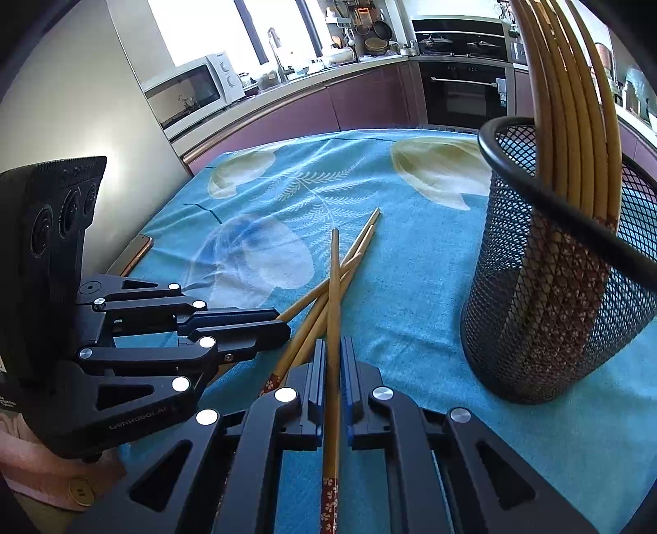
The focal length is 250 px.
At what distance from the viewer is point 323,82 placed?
830 millimetres

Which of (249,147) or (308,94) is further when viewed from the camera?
(308,94)

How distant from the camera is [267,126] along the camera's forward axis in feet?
2.286

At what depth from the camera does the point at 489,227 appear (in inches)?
3.19

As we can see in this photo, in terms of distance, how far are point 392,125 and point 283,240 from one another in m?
1.775

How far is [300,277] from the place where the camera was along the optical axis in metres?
0.175

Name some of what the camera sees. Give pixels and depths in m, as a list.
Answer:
- copper-coloured strip (136, 253): 0.283 m

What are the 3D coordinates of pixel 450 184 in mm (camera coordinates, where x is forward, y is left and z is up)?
(196, -107, 90)

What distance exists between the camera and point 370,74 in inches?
43.87

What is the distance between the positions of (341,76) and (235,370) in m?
1.306

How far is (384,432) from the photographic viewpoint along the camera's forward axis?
0.067m

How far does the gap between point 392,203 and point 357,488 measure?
199 millimetres

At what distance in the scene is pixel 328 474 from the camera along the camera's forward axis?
0.084 m

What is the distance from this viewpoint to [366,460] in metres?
0.093

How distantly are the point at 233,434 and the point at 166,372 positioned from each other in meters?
0.046

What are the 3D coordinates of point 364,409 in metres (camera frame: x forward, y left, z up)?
(0.076, -0.011, -0.041)

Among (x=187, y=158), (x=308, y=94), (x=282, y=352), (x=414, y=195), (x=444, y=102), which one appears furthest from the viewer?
(x=444, y=102)

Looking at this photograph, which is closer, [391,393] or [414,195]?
[391,393]
